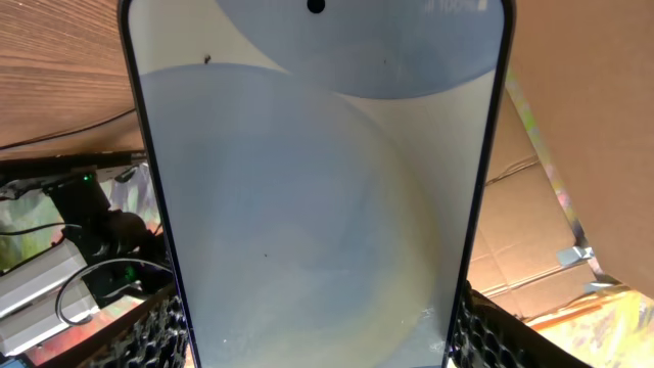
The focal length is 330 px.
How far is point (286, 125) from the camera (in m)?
0.07
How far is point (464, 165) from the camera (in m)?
0.07
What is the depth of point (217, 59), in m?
0.06
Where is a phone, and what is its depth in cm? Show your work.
Pixel: (319, 101)
Opposite edges: (154, 184), (483, 184)
Apparent span = 483 − 154 = 329 px
True span ≈ 7.2 cm
Depth = focal length × true span / apparent span = 330 × 7.2 / 329 = 7.2 cm
